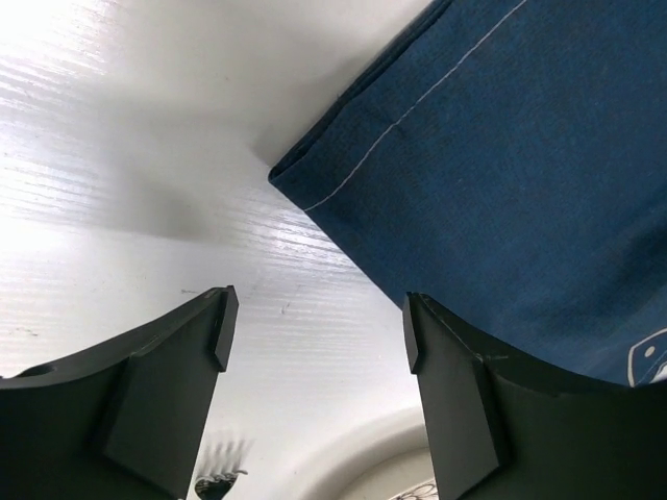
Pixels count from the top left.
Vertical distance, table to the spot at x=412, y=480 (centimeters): 3.2
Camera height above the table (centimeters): 14.1
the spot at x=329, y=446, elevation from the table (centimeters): 0.0
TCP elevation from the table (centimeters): 3.5
